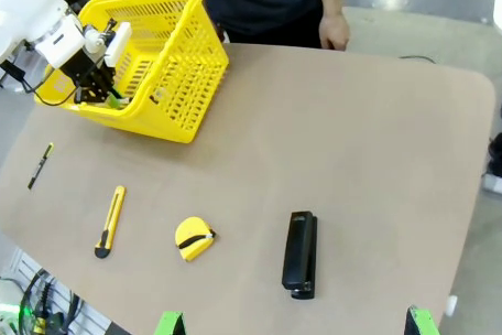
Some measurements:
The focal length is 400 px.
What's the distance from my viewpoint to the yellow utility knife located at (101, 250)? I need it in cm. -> 68.4 centimetres
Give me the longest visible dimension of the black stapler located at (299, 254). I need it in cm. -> 12.0 centimetres
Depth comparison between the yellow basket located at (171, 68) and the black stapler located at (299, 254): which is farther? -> the yellow basket
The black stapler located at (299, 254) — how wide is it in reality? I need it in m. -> 0.040 metres
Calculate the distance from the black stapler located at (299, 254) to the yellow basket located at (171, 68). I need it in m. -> 0.363 metres
